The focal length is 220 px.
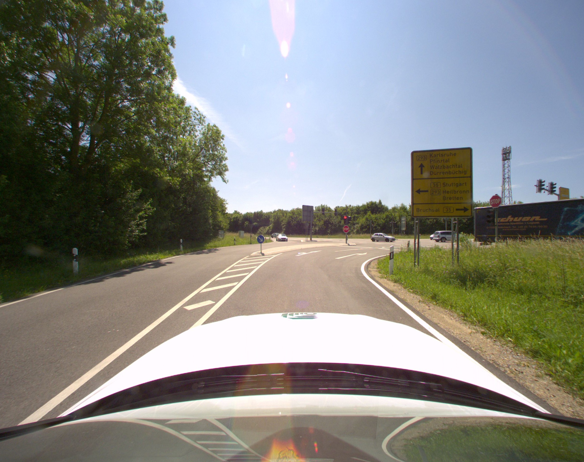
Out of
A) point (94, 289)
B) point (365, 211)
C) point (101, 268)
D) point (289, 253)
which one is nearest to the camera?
point (94, 289)

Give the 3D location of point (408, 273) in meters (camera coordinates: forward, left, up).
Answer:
(7.09, -3.64, -1.40)

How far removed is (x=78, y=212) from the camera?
11.8m

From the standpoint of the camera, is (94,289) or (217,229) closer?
(94,289)

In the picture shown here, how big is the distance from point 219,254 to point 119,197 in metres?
7.29

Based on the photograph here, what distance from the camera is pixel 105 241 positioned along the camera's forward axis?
12.4 m

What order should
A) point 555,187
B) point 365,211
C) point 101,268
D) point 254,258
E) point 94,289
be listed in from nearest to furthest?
1. point 94,289
2. point 101,268
3. point 254,258
4. point 555,187
5. point 365,211

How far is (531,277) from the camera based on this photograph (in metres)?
5.33

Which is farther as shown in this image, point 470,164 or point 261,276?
point 470,164

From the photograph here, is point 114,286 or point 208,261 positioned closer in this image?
point 114,286

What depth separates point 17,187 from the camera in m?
8.56

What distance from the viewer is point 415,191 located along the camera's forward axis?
322 inches

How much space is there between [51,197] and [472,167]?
1684 centimetres

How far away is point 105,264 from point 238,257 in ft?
20.3

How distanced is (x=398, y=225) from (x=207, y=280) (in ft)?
218

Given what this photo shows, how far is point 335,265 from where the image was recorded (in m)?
9.56

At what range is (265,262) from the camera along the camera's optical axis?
11156 millimetres

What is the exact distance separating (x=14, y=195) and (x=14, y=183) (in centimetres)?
51

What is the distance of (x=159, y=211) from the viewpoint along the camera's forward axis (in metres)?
18.5

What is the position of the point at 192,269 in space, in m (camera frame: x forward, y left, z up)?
(9.15, 4.35, -1.62)

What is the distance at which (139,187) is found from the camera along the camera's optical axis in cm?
1647

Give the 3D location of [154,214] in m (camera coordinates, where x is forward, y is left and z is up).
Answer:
(17.97, 11.61, 1.20)

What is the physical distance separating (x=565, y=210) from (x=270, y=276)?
23214 mm
